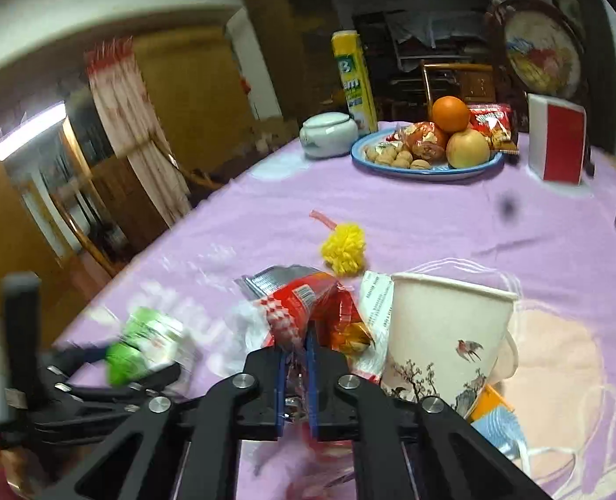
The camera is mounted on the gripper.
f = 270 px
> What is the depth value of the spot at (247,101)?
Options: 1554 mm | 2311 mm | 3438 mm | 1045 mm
2311 mm
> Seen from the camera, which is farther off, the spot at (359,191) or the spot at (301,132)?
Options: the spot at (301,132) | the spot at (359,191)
the spot at (301,132)
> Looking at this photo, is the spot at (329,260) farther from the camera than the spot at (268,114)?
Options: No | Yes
No
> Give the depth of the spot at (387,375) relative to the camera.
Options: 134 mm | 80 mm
134 mm
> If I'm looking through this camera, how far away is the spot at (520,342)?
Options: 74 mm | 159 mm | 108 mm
159 mm
